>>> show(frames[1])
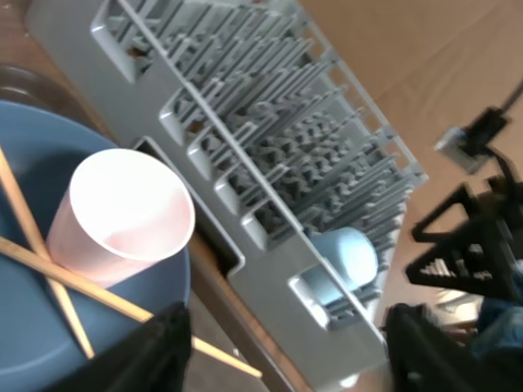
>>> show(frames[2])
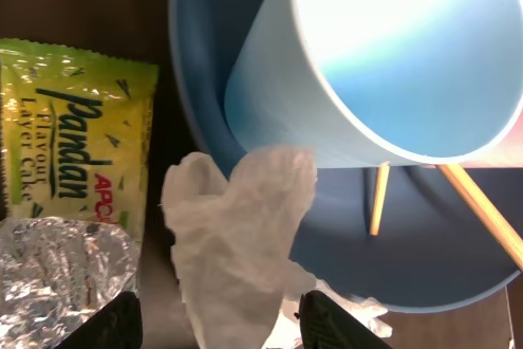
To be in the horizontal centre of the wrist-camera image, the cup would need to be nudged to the left.
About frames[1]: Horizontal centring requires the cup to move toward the right.
